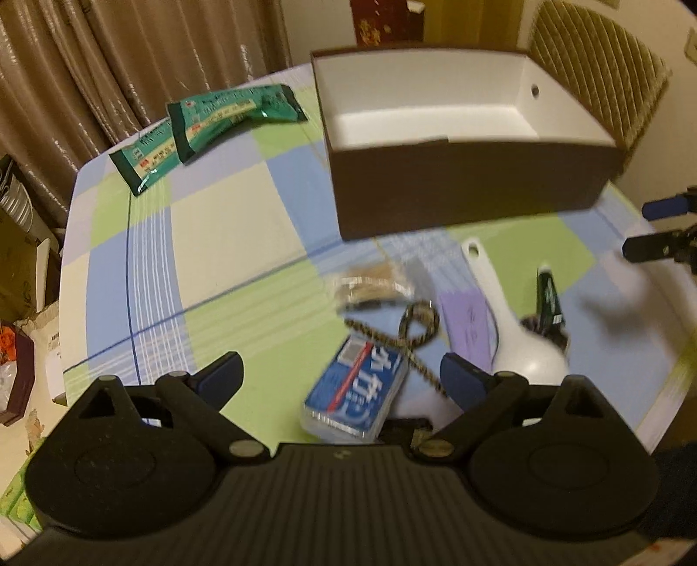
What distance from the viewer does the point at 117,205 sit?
1.316 feet

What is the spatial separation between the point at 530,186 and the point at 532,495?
323mm

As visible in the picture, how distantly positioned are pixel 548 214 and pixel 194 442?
41.0 cm

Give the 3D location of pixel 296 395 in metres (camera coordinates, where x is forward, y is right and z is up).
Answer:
(0.261, -0.040, -0.100)

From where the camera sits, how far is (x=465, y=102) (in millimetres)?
446

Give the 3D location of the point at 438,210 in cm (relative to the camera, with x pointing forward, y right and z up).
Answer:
(30.9, 9.5, 6.7)

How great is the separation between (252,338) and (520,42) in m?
1.088

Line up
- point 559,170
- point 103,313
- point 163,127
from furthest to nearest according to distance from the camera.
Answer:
point 163,127
point 103,313
point 559,170

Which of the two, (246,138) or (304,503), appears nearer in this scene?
(304,503)

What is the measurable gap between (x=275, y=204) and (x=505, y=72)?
0.414m

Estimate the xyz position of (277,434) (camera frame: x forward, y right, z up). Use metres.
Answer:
(0.244, -0.055, -0.130)

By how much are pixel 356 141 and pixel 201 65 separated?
1058 mm

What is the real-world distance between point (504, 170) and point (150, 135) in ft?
1.762

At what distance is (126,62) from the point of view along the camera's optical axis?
2.555ft

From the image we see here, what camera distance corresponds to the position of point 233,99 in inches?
17.44

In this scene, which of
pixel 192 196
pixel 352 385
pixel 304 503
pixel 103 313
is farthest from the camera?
pixel 192 196

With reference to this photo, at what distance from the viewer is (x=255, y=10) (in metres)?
0.906

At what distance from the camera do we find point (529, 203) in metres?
0.311

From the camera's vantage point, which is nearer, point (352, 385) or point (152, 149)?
point (352, 385)

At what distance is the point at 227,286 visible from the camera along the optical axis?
32.0cm

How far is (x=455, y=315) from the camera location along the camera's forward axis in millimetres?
286

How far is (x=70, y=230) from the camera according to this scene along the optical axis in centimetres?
38.7

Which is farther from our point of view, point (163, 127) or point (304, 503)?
point (163, 127)
